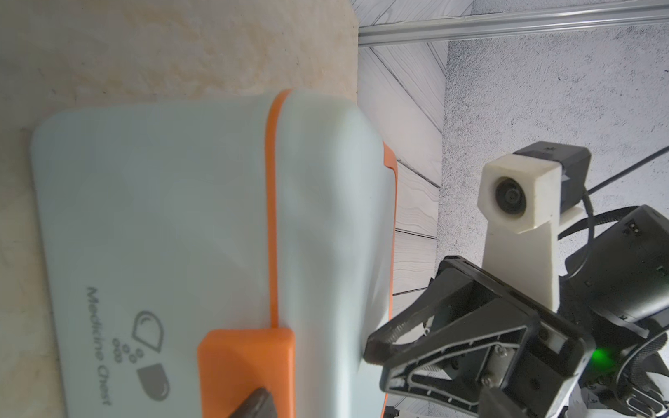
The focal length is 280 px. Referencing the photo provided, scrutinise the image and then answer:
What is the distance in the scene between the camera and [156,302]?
0.365 feet

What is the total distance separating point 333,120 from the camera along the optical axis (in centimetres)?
9.4

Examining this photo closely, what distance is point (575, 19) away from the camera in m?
0.56

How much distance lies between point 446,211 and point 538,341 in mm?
624

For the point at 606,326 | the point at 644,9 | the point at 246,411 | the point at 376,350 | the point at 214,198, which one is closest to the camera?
the point at 246,411

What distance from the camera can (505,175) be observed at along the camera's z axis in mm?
127

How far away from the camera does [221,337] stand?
9.1 centimetres

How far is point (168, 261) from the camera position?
4.24 inches

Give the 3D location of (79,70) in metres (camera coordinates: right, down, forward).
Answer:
(-0.131, -0.066, 0.165)

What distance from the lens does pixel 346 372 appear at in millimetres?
104

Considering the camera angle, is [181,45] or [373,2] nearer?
[181,45]

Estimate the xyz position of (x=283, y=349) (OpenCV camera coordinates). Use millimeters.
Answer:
(-16, 43, 90)

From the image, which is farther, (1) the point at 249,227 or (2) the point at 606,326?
(2) the point at 606,326

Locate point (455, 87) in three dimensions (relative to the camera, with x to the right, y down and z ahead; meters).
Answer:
(0.305, -0.283, 0.685)

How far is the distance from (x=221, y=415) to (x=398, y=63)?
739 mm

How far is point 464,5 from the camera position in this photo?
1.989ft

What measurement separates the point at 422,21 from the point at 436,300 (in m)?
0.69

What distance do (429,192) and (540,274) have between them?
593 mm

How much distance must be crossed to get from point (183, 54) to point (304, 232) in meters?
0.20

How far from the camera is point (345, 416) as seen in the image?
0.10 meters

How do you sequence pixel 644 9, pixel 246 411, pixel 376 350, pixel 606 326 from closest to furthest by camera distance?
pixel 246 411
pixel 376 350
pixel 606 326
pixel 644 9

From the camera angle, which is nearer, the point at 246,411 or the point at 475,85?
the point at 246,411

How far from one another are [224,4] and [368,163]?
0.767 feet
